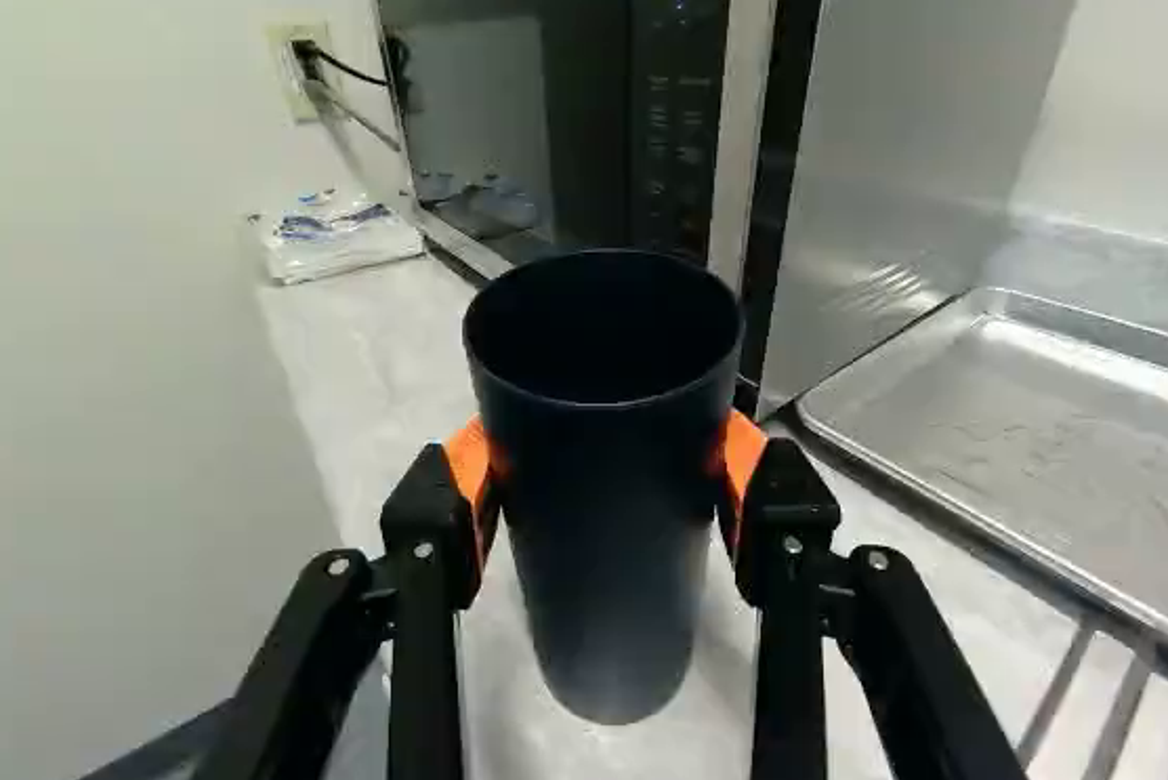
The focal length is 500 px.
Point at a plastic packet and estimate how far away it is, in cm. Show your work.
Position in the image: (339, 234)
Opposite edges: (266, 248), (401, 218)
Span in the image = √((401 − 266)² + (248 − 218)²) = 138 px
Real span ≈ 15.5 cm
Depth = focal length × real span / span in the image = 500 × 15.5 / 138 = 56.2 cm
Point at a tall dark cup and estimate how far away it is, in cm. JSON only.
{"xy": [612, 545], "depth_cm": 13.0}
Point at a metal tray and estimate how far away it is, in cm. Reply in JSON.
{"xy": [1089, 417], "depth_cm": 34.6}
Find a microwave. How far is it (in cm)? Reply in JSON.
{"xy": [564, 80], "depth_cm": 30.0}
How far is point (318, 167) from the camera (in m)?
0.663
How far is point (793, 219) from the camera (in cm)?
24.3
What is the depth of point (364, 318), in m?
0.498
